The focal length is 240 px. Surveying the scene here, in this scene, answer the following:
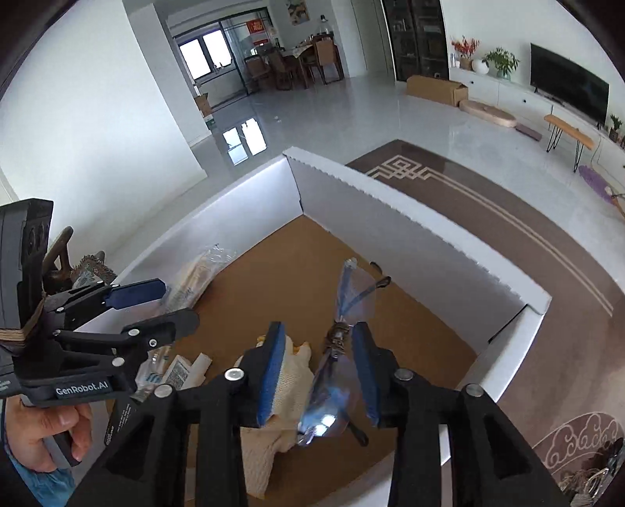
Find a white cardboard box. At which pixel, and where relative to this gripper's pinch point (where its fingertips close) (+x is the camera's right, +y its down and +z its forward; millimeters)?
[391, 203], offset (54, -84, 37)

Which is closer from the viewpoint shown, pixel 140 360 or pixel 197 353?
pixel 140 360

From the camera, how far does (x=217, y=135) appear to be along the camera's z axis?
2.532m

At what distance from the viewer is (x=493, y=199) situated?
0.274m

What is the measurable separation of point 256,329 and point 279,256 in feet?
0.315

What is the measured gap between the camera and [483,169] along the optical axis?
112.2 cm

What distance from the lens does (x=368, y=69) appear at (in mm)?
2983

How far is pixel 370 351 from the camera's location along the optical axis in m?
0.093

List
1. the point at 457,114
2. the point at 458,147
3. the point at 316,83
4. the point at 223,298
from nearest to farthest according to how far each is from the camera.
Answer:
the point at 223,298
the point at 458,147
the point at 457,114
the point at 316,83

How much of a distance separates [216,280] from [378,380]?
266 millimetres

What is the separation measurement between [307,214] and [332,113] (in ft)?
7.483

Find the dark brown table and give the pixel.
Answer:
(300, 52)

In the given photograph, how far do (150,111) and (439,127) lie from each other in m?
2.135

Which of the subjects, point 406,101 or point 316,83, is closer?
point 406,101

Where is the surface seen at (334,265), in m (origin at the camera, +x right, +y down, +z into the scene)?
(0.020, -0.004, 0.265)

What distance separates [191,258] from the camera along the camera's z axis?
0.869 ft

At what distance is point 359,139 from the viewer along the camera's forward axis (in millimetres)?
1587

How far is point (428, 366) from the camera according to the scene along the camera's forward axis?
0.181 metres

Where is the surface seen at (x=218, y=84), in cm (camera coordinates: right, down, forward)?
(-202.7, -381.5, 357.7)
